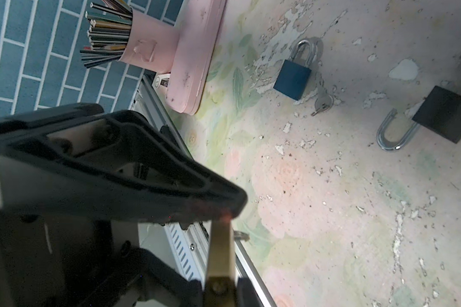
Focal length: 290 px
If a finger tracing straight across the picture must touch the blue padlock at (291,78) before the black padlock at (448,114), does it start from the left or right?
Answer:
Left
For an arm entering from the left edge of the camera's view, which of the black padlock at (448,114) or the blue padlock at (291,78) is first in line?
Answer:
The blue padlock
With one ping from a sonar on the camera, would it pick up the echo off the black padlock at (448,114) before the one off the blue padlock at (291,78)?
Answer:
Yes
